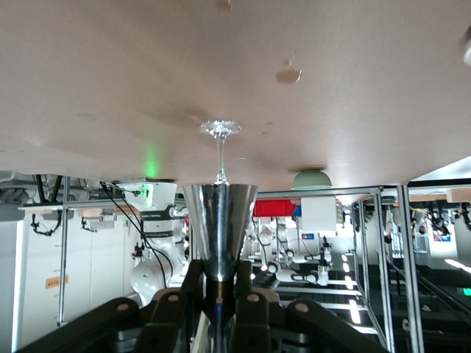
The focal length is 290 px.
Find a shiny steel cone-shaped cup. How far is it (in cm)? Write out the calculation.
Pixel: (219, 209)
Opposite edges: (220, 184), (220, 281)
Span in the image = 281 − 184 = 97 px
True span ≈ 4.9 cm
Depth = focal length × true span / span in the image = 290 × 4.9 / 97 = 14.6 cm
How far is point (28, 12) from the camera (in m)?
0.19
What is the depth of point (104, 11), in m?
0.19
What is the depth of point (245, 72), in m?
0.28
